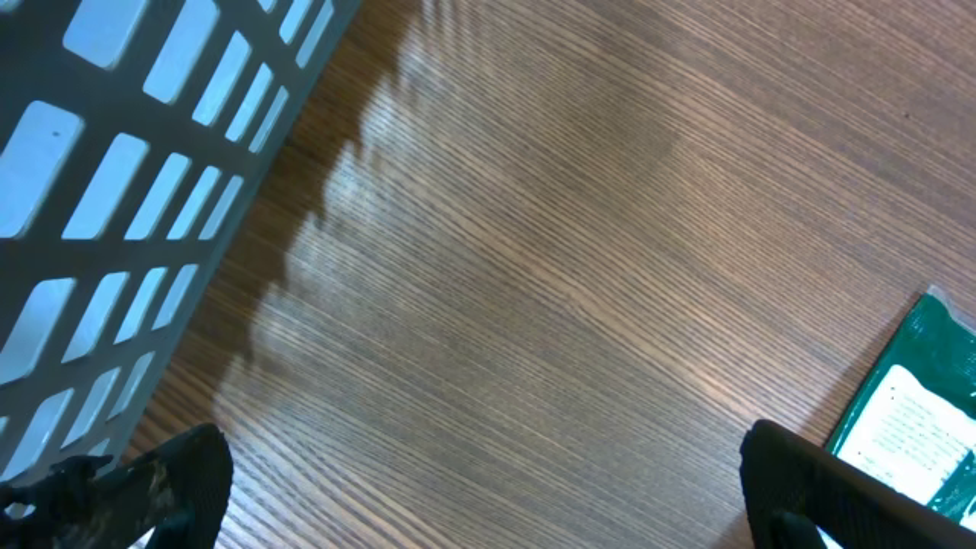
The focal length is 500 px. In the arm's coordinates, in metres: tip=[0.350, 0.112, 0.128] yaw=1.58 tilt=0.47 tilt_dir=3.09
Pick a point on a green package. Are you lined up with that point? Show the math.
Green package: pixel (903, 436)
Spot straight below the gripper: (477, 349)
Offset right in the picture ≈ 0.217 m
Offset up in the picture ≈ -0.043 m
Picture right, in the arm's axes = (cos(yaw), sin(yaw)) = (cos(1.58), sin(1.58)) = (-0.009, 1.000)
Picture up, in the arm's axes = (-sin(yaw), cos(yaw)) = (-1.000, -0.009)
Move = offset right × picture right + offset up × picture up = 0.217 × (-0.009, 1.000) + (-0.043) × (-1.000, -0.009) = (0.041, 0.217) m
Goal = tip + move = (0.350, 0.112) + (0.041, 0.217) = (0.391, 0.329) m
Distance to move = √(0.041² + 0.217²) = 0.221 m
Lined up (within 0.02 m)? 0.221 ≥ 0.02, so no
